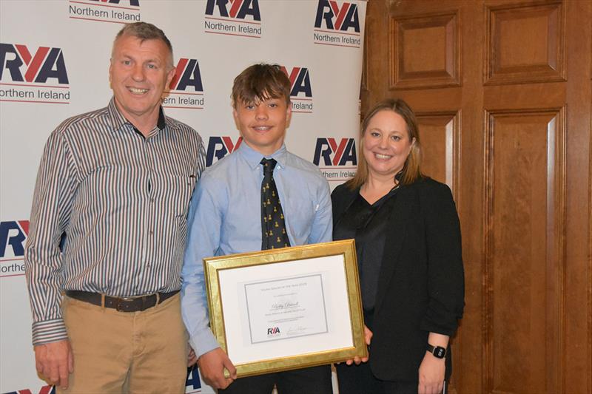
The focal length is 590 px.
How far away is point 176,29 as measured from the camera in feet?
10.2

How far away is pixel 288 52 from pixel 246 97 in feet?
4.30

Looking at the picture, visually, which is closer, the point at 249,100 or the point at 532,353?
the point at 249,100

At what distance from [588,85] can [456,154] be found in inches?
31.4

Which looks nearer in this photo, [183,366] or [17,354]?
[183,366]

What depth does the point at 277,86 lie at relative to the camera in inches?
89.7

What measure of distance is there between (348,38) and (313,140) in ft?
2.26

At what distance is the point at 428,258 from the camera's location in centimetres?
232

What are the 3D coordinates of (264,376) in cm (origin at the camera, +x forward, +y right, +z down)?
(226, -12, 69)

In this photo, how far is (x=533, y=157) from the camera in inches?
132

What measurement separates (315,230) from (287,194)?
0.69ft

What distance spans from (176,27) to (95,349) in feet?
5.71

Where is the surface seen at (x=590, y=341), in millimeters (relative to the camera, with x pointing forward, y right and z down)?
(3232, 1613, 789)

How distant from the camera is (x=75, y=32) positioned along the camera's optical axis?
281cm

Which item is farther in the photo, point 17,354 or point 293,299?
point 17,354

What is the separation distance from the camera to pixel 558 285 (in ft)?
10.8

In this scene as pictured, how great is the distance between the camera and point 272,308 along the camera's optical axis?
2.19m

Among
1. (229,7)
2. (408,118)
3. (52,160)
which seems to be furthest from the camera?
(229,7)

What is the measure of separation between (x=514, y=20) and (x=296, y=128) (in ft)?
4.57

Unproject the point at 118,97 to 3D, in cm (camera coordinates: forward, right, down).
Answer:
(222, -67, -37)

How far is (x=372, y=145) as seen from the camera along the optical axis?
8.05 feet

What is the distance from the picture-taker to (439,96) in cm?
361

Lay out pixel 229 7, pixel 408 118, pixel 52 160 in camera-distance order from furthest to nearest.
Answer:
pixel 229 7 → pixel 408 118 → pixel 52 160
